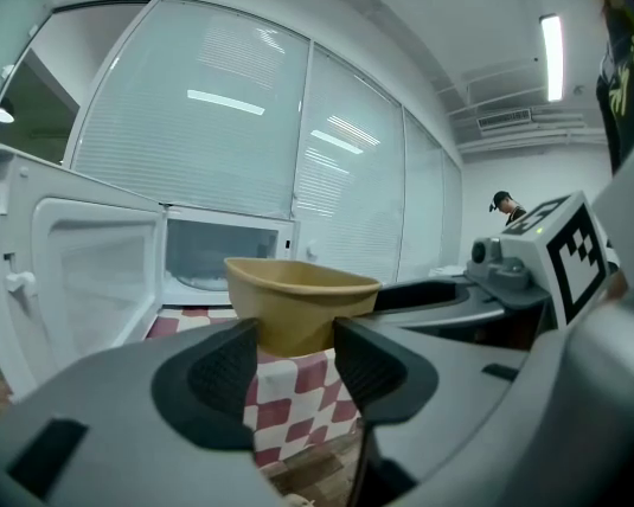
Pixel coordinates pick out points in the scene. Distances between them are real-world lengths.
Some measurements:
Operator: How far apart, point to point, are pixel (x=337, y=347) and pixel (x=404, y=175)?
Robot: Pixel (x=337, y=347) and pixel (x=404, y=175) sit about 1.629 m from each other.
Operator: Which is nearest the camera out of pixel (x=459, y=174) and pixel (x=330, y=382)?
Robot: Between pixel (x=459, y=174) and pixel (x=330, y=382), the lens is nearest to pixel (x=330, y=382).
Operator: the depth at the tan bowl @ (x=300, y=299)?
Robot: From where the picture was taken, the tan bowl @ (x=300, y=299) is about 0.095 m away.
